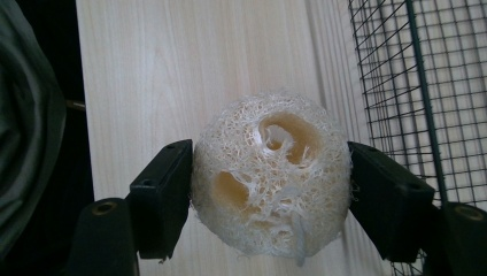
[request] To grasp the pale loofah sponge, what opening width is needed, in cm?
[reply] 5.5 centimetres
[request] Along the viewing direction, how far away is the pale loofah sponge, in cm?
[reply] 8.1 centimetres
